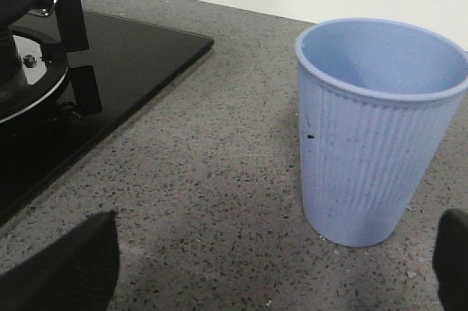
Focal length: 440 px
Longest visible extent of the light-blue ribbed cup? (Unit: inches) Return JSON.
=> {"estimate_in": 5}
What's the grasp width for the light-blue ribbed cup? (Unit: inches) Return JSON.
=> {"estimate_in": 3}
